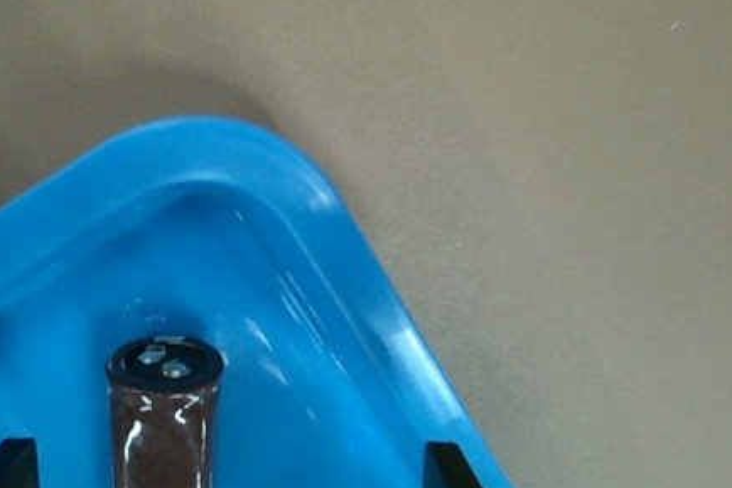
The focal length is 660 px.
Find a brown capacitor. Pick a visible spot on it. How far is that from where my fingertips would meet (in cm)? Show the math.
Where the fingertips would meet: at (230, 477), depth ≈ 16.4 cm
Brown capacitor: at (162, 460), depth ≈ 16.4 cm
Ahead = object depth − fingertip depth = 16.4 − 16.4 = 0.0 cm
Right of the fingertips ≈ -1.7 cm
Down from the fingertips ≈ -0.5 cm
Total distance = √(ahead² + right² + down²) = √(0.0² + (-1.7)² + (-0.5)²) = 1.8 cm
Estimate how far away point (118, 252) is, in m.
0.172
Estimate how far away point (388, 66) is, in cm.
16.6
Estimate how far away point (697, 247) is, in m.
0.192
